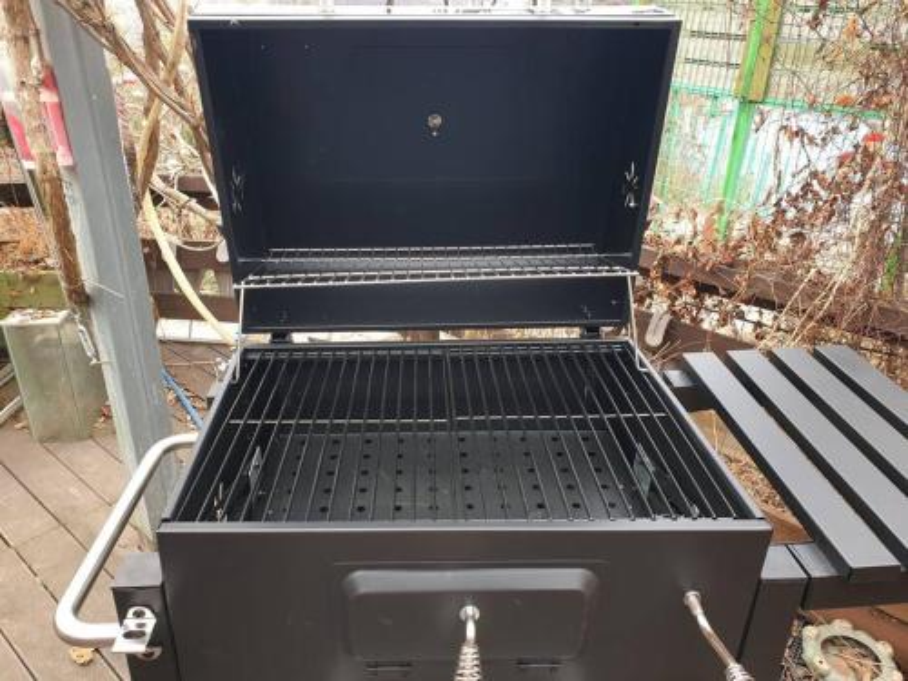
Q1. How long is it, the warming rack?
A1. about 54.8 cm

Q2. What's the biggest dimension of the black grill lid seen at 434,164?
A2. about 58.2 cm

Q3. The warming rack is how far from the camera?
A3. about 122.7 cm

